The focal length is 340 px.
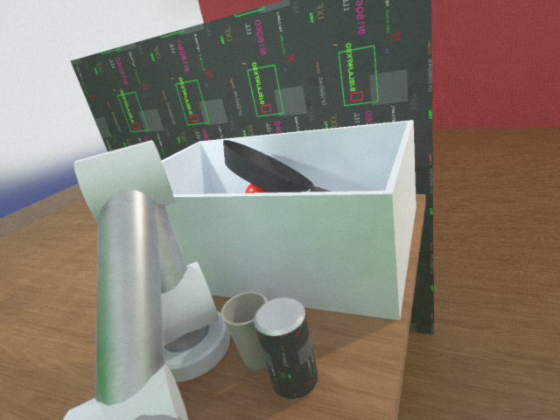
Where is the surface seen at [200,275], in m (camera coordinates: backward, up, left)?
(-0.516, -0.098, 0.119)

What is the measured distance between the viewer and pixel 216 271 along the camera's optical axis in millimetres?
662

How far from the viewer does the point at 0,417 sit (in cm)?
52.3

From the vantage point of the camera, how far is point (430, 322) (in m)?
1.359

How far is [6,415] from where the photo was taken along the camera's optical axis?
1.725 feet

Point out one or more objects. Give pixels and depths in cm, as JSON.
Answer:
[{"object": "pan", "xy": [262, 175], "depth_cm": 71.8}, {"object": "cup", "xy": [245, 332], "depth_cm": 47.0}, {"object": "can", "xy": [287, 347], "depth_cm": 41.5}]

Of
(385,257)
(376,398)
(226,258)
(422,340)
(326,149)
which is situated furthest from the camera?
(422,340)

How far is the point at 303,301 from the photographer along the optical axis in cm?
60.9

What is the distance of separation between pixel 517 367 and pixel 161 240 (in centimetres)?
131.2

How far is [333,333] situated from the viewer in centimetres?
54.7

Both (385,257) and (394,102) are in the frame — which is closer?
(385,257)

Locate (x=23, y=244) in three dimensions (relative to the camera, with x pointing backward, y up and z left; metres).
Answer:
(-1.157, -0.116, 0.863)

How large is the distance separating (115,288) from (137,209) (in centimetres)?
10.7

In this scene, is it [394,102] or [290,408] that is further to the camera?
[394,102]

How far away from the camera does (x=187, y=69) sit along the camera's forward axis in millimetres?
1274

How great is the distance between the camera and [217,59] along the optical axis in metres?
1.208

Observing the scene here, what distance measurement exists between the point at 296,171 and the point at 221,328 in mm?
483

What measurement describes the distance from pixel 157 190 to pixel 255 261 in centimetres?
21.3
